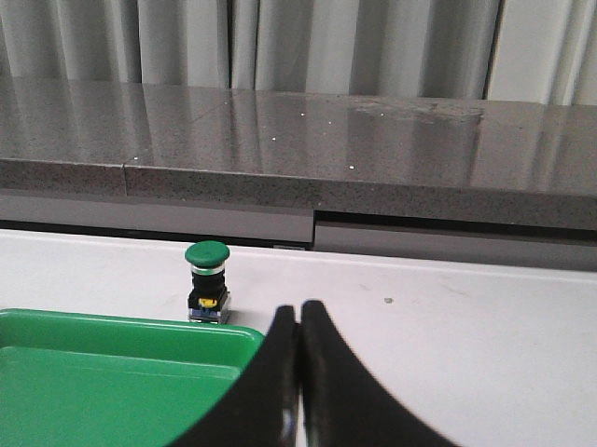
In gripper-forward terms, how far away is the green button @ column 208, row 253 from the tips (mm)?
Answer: About 260 mm
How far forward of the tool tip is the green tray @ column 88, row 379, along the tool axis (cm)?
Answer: About 19.2 cm
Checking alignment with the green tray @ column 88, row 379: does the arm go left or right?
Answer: Left
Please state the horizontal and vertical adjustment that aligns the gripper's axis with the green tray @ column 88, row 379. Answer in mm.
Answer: Left by 165 mm, down by 176 mm
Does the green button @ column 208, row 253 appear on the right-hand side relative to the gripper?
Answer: No
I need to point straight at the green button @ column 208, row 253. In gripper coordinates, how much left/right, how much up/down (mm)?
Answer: Left by 80 mm, down by 101 mm
